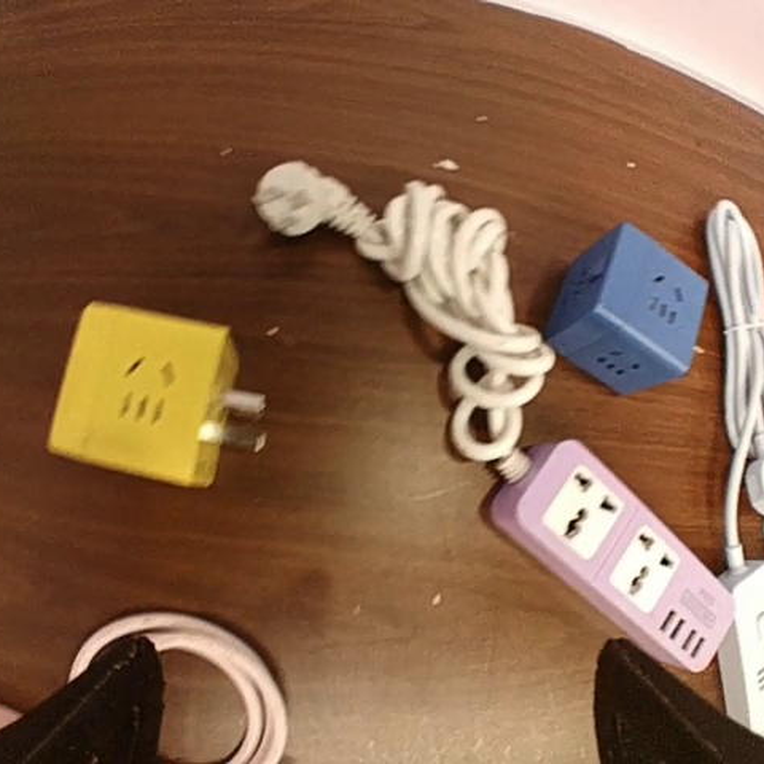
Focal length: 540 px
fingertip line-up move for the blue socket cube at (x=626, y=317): 0.113 m to the right / 0.028 m up
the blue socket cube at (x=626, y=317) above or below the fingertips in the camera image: above
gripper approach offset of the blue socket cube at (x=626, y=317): 0.158 m
